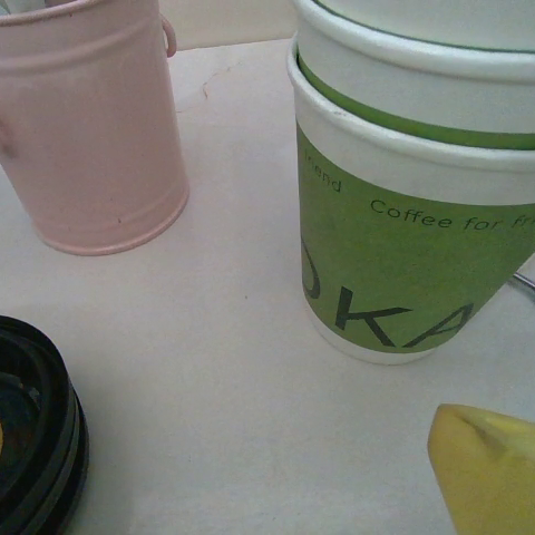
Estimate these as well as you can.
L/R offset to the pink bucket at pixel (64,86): left 2.2 in
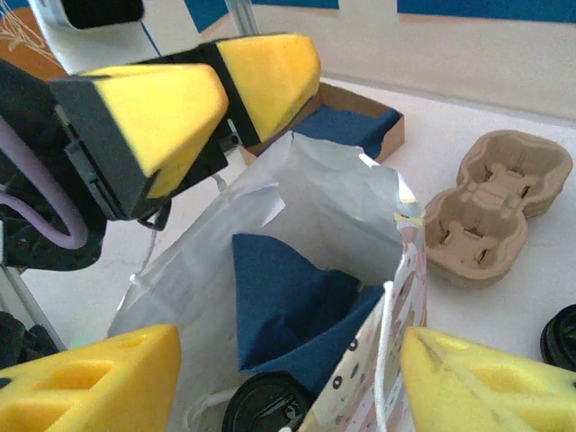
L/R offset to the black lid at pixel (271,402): left 0.6 in
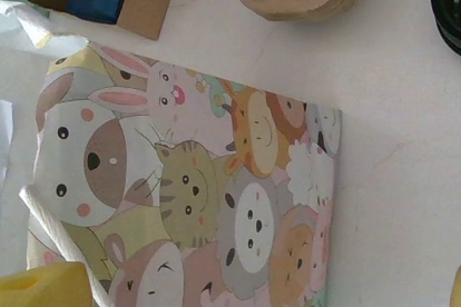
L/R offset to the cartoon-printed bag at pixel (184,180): left 1.6 in
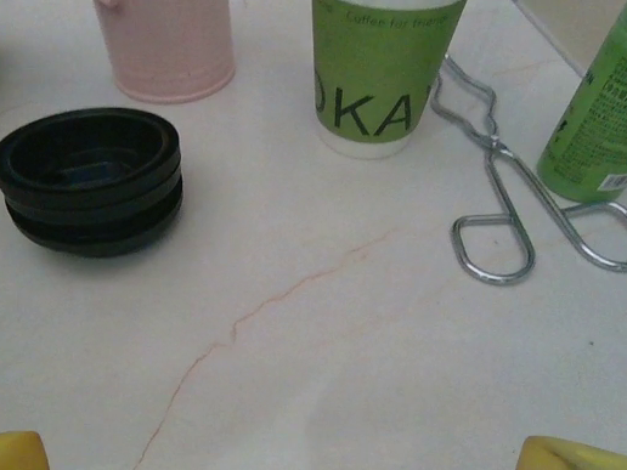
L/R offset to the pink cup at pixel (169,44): left 2.8 in
